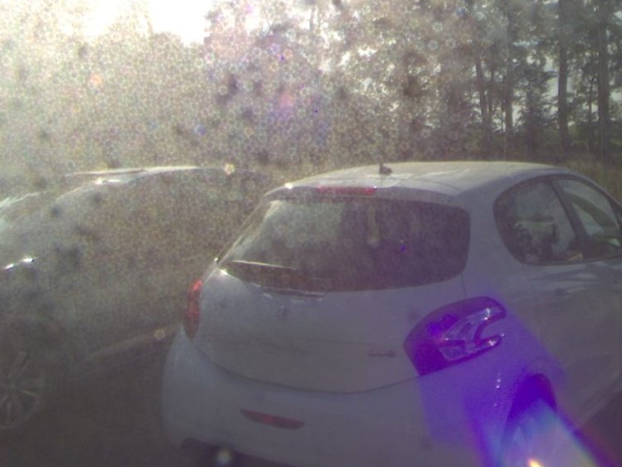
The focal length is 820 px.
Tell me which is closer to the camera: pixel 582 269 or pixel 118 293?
pixel 582 269

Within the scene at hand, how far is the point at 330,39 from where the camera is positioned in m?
57.1

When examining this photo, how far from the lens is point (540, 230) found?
12.3 ft

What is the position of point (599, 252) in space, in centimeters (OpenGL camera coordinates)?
(157, -10, -440)

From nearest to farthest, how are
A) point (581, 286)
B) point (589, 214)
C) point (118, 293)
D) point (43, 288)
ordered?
point (581, 286) → point (589, 214) → point (43, 288) → point (118, 293)

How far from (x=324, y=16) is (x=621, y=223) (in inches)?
2093

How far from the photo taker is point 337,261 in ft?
11.7

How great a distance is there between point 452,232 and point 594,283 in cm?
100

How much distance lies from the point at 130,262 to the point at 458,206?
8.78ft

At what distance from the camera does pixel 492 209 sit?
3.47 m

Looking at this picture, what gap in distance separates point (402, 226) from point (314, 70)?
176 ft

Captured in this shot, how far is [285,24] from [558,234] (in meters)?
58.1

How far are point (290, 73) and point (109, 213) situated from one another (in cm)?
5835

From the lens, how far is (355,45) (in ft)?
187

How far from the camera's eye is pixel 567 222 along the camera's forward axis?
4036 mm

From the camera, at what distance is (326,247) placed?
3532mm

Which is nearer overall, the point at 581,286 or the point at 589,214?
the point at 581,286

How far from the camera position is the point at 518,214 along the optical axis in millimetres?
3721

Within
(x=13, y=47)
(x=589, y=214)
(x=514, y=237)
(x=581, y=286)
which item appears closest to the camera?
(x=514, y=237)

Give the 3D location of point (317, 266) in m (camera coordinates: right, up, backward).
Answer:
(0.03, -0.12, -3.30)

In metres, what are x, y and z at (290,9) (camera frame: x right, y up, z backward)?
(-1.63, 16.95, -63.44)

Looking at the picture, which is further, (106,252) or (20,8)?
(20,8)

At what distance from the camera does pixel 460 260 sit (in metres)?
3.25
